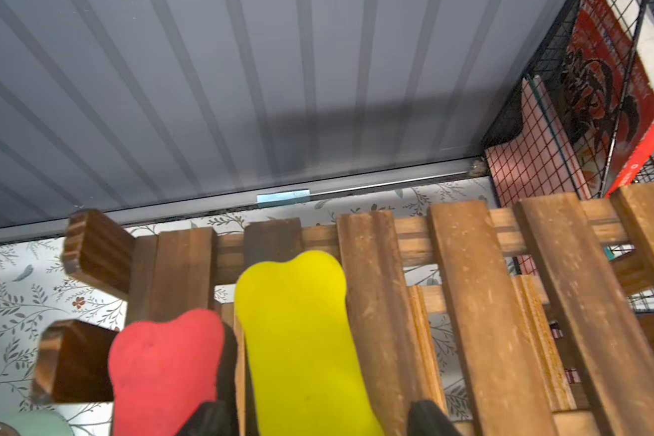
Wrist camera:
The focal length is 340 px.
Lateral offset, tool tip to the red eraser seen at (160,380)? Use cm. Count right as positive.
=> -4.8
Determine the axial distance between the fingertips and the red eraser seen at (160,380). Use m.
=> 0.012
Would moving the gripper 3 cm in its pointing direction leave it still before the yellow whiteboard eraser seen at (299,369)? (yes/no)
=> No
